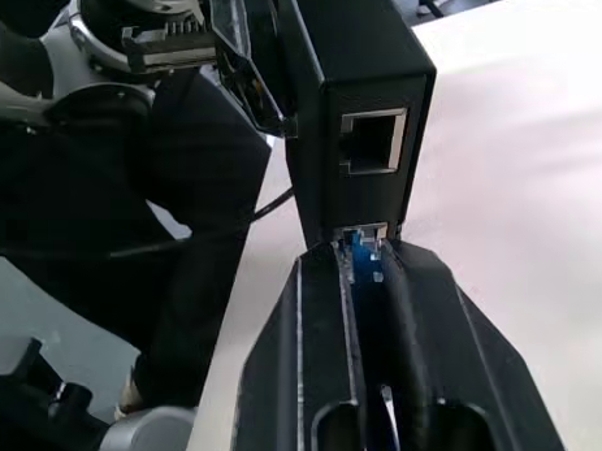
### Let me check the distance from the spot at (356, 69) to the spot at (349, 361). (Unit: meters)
0.050 m

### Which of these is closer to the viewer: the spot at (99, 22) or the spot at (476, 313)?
the spot at (476, 313)

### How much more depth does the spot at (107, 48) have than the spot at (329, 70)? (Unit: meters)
0.197 m

